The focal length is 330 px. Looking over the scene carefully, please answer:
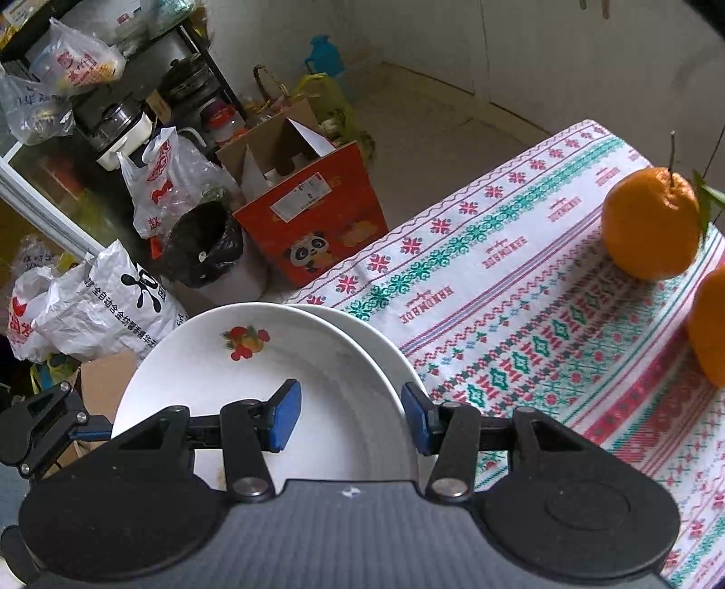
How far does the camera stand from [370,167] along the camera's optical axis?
42.75 inches

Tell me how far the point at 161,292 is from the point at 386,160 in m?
0.839

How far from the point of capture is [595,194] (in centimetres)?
21.4

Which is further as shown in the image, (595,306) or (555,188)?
(555,188)

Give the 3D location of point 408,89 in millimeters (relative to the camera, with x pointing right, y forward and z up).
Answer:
(260, 1266, 995)

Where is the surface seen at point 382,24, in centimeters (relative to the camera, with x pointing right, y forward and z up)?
(13.3, 103.3, 120.9)

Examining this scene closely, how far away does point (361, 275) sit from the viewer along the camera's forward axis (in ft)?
0.807

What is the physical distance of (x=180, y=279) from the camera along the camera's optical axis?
0.822 meters

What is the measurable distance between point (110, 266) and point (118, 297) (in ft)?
0.252

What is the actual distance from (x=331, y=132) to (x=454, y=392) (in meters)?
1.029

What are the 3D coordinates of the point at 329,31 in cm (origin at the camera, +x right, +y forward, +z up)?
(-9.5, 114.0, 127.4)

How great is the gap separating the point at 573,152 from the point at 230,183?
93.4cm

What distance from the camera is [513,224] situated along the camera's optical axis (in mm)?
225

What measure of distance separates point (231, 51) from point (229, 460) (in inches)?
61.60

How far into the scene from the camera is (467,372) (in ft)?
0.641

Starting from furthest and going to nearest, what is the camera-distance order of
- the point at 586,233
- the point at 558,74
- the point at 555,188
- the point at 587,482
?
the point at 558,74 > the point at 555,188 > the point at 586,233 > the point at 587,482

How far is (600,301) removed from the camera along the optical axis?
0.601ft

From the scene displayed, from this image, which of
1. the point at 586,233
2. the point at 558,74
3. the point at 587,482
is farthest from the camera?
the point at 558,74

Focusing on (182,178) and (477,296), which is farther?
(182,178)

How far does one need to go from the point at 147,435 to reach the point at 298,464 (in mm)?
91

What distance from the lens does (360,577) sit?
0.037 metres

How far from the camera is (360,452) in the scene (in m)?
0.141
